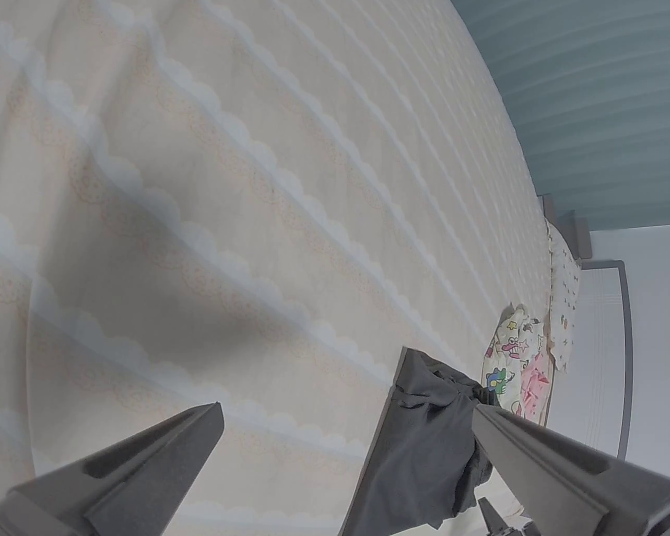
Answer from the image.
the camera and the point at 113,365 less than 6.5 cm apart? True or false?

false

From the point at 113,365, how far is the point at 139,77?

They're about 17.0 cm apart.

Tell me the distance from the viewpoint to the point at 563,377.

That's 106.7 cm.

How much extra depth does the point at 439,410 have over the point at 253,90?

Approximately 10.4 cm.

Which is at less depth: the point at 139,77 or the point at 490,247?

The point at 139,77 is nearer the lens.

How far off is the point at 586,377 from whoever took this picture?

That's 98.3 cm.

Could you tell me how far apart the point at 253,90 and the point at 563,377 really are?

Estimated: 168.4 cm.

Find the distance between the point at 586,377 and the point at 490,247.

Straight line: 122.4 cm.

